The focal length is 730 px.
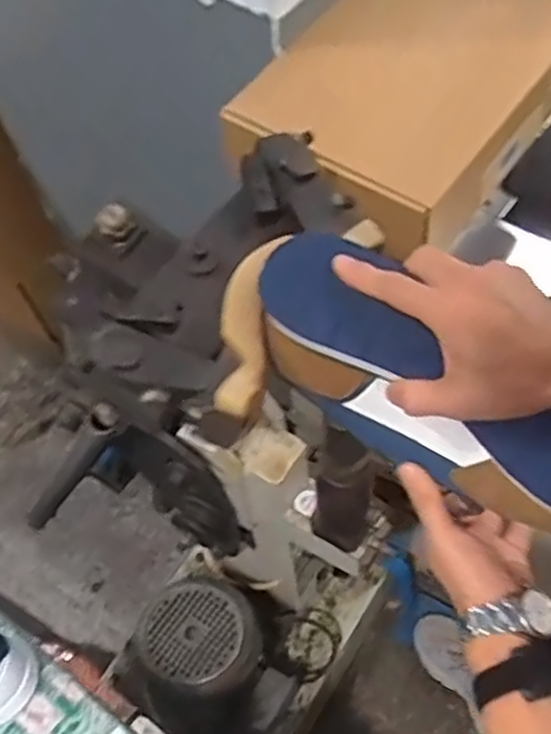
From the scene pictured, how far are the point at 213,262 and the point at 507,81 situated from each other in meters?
0.52

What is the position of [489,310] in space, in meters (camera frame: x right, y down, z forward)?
(0.126, -0.031, 0.432)

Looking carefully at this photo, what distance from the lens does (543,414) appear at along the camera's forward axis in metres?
0.44

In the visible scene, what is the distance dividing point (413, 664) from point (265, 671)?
1.675ft

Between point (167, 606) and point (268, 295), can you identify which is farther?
point (167, 606)

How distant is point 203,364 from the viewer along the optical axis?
1.702ft

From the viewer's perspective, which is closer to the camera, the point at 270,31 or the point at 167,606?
the point at 270,31

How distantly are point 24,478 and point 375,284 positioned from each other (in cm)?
138.7

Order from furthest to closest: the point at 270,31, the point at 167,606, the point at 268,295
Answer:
the point at 167,606 → the point at 270,31 → the point at 268,295

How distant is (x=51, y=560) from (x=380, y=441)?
1237 mm

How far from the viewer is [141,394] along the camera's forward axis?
50.3cm

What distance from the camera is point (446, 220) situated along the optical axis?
102.9 centimetres

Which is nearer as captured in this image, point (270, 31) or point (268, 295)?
point (268, 295)

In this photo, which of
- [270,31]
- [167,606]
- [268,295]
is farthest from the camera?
[167,606]

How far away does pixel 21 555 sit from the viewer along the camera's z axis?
1.57 metres

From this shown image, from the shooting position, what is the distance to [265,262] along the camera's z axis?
0.51 meters

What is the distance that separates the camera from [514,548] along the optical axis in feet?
1.78

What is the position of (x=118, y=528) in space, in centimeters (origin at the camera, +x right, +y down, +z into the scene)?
(-34.0, 35.9, 158.4)

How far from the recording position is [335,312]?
1.581 ft

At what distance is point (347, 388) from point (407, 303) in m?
0.07

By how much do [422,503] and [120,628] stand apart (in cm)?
113.9

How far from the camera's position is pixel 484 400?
427mm

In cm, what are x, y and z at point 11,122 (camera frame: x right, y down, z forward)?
(-43.1, -38.9, 135.6)
